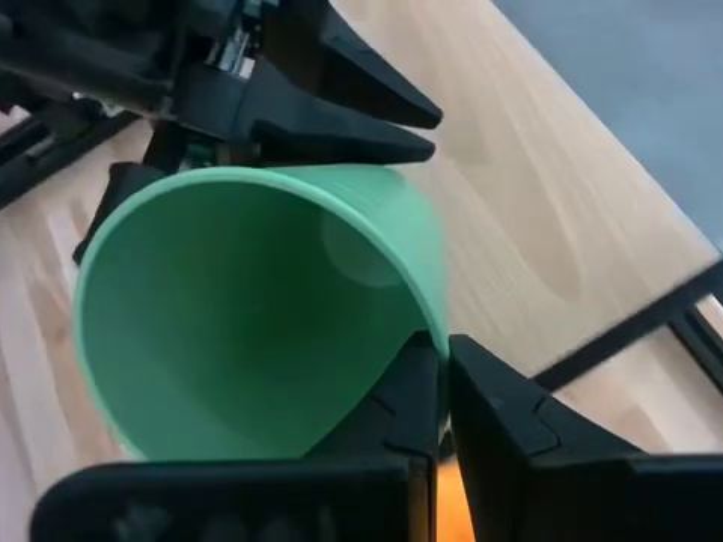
Of the surface at 580,494 and the surface at 470,452, the lower depth value goes to the surface at 580,494.
Of the surface at 256,360 and the surface at 283,30, the lower depth value goes to the surface at 256,360.
Of the surface at 472,112 and the surface at 595,417, the lower depth value goes to the surface at 472,112.
